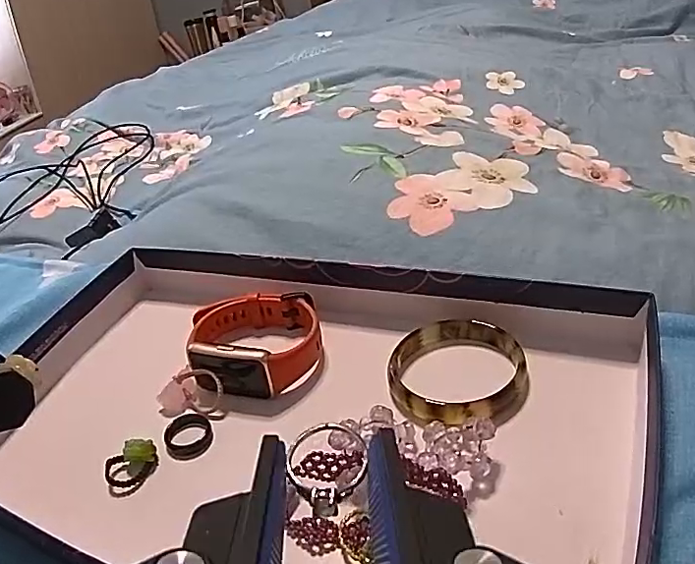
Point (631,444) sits 21.8 centimeters from the camera.
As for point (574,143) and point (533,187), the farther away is point (574,143).
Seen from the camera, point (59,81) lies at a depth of 233.2 centimeters.
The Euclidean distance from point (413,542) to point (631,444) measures 17.1 centimeters.
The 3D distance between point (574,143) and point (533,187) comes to 19.4 centimeters.
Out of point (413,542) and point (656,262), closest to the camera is point (413,542).
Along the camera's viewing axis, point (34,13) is 213.1 centimeters out.
